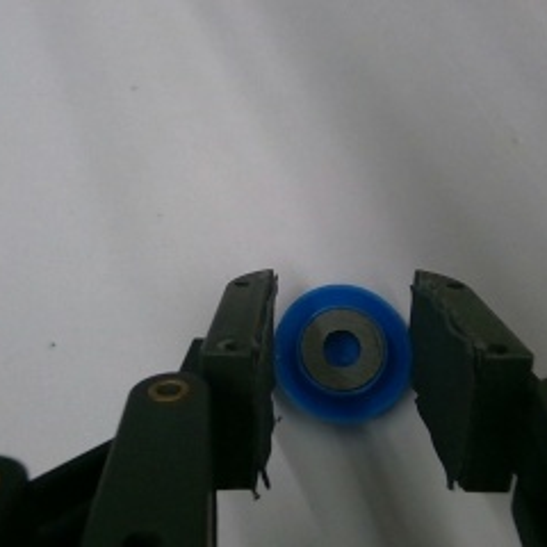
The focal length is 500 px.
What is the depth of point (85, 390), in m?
0.110
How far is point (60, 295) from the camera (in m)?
0.118
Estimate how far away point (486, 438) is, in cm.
7.1
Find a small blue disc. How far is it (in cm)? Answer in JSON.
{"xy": [377, 388], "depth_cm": 10.6}
